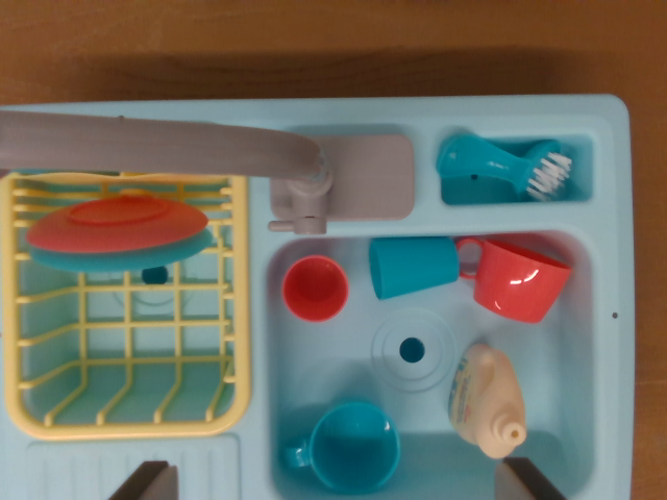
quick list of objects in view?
toy sink, faucet, dish rack, plates, cups, bottle, brush
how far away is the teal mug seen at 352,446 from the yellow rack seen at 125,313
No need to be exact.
approximately 7 inches
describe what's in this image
A top-down view of a light blue toy kitchen sink with a grey faucet, a yellow dish rack holding red and teal plates, and red and teal cups, a bottle and a brush in the sink unit.
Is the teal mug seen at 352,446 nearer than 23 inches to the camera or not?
yes
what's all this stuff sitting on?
a brown wooden surface
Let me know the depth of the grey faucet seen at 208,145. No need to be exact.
approximately 8 inches
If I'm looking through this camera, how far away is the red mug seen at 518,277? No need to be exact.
approximately 16 inches
